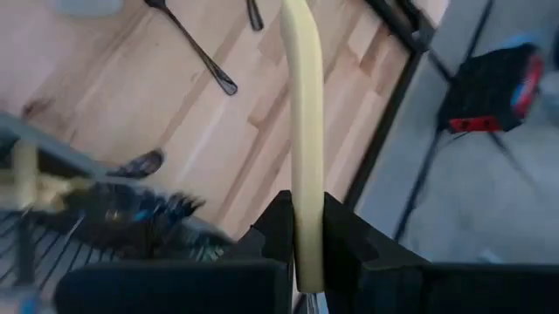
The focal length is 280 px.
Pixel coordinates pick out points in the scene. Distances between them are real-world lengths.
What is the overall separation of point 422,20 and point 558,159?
3102mm

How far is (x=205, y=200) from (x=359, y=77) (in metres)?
0.351

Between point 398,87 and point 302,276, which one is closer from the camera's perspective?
point 302,276

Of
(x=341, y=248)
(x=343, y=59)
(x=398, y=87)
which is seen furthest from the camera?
(x=398, y=87)

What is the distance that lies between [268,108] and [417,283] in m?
0.408

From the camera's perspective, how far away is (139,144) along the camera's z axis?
0.354 metres

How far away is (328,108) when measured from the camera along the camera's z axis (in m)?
0.492

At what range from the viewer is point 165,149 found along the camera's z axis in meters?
0.368

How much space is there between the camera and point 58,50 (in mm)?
313

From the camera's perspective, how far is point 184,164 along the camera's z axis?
1.249 ft

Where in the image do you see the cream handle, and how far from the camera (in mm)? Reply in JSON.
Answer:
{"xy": [306, 187], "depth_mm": 88}

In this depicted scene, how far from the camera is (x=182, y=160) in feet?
1.243

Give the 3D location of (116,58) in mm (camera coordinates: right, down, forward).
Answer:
(-195, -118, 340)

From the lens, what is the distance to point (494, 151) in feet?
7.010

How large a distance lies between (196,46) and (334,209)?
363 millimetres

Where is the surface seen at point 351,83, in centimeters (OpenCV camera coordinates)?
(13.3, -13.2, 51.6)

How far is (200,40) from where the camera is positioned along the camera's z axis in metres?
0.387
